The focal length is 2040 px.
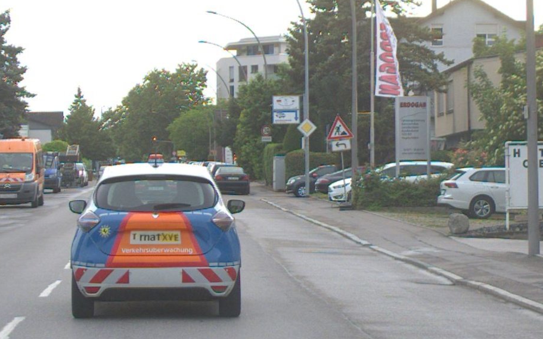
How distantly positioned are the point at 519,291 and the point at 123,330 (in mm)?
7165

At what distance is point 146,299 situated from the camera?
1946 centimetres

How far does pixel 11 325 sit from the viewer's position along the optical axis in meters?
19.7

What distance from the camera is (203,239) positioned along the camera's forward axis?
772 inches

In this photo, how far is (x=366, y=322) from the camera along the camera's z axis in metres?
20.0

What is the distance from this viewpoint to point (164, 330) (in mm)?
18846

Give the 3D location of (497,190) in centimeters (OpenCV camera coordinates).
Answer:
(626, 58, 5670)

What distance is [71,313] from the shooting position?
21.2m

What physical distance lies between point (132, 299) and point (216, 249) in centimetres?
93

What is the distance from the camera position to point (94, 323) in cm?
1968

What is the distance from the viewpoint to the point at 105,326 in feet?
63.6

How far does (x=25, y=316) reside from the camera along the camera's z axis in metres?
20.6

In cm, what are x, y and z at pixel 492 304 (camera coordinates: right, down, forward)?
(249, 151, 2309)

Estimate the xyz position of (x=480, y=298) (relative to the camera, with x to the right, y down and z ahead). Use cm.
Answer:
(243, 150, 2384)

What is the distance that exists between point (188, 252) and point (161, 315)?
1040mm
